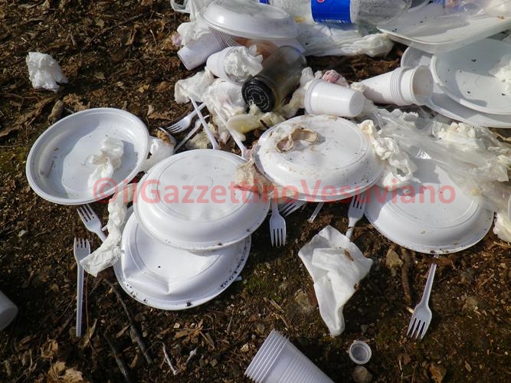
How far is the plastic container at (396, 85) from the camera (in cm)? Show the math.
Endpoints: (362, 91), (433, 85)
Real size: about 13.4 cm
Apparent size = sqrt((433 - 362)^2 + (91 - 85)^2) = 71 px
Focal length: about 410 px
Depth = focal length * real size / apparent size = 410 * 13.4 / 71 = 77.4 cm
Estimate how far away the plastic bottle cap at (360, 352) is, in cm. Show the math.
Endpoints: (360, 340), (360, 365)
Real size: about 3.2 cm
Apparent size = 365 - 340 = 25 px
Depth = focal length * real size / apparent size = 410 * 3.2 / 25 = 52.5 cm
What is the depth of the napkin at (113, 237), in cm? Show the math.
Endpoints: (136, 184), (92, 275)
Real size: about 15.8 cm
Apparent size = sqrt((136 - 92)^2 + (275 - 184)^2) = 101 px
Depth = focal length * real size / apparent size = 410 * 15.8 / 101 = 64.1 cm
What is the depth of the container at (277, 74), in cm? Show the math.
Endpoints: (297, 48), (248, 105)
Real size: about 15.2 cm
Apparent size = sqrt((297 - 248)^2 + (105 - 48)^2) = 75 px
Depth = focal length * real size / apparent size = 410 * 15.2 / 75 = 83.1 cm
